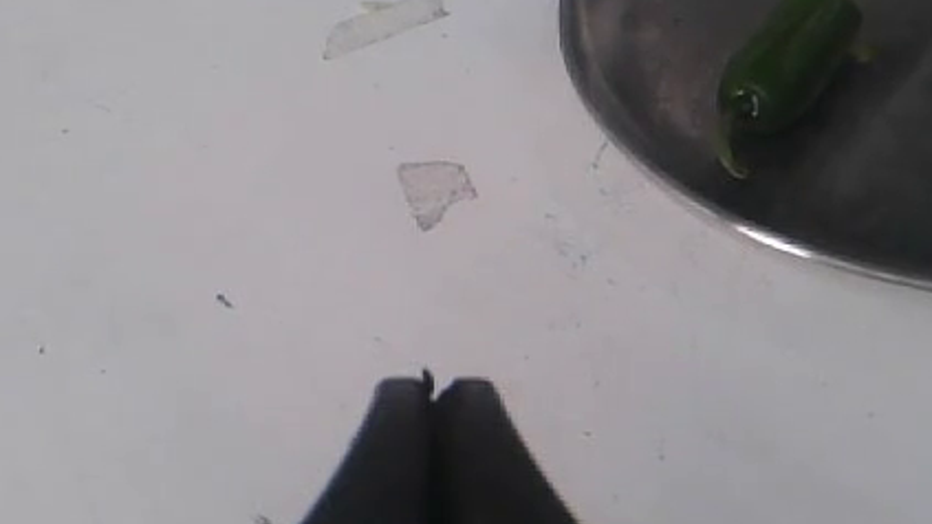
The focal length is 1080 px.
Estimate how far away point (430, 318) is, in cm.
29.1
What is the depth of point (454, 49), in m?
0.381
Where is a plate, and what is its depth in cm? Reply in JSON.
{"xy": [600, 111], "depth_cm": 32.8}
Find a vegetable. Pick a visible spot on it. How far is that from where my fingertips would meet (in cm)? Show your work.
Where the fingertips would meet: pixel (434, 457), depth ≈ 12.0 cm
Vegetable: pixel (787, 60), depth ≈ 30.6 cm
Ahead = object depth − fingertip depth = 30.6 − 12.0 = 18.6 cm
Right of the fingertips ≈ 10.2 cm
Down from the fingertips ≈ -6.2 cm
Distance = √(ahead² + right² + down²) = √(18.6² + 10.2² + (-6.2)²) = 22.1 cm
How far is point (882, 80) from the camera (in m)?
0.326
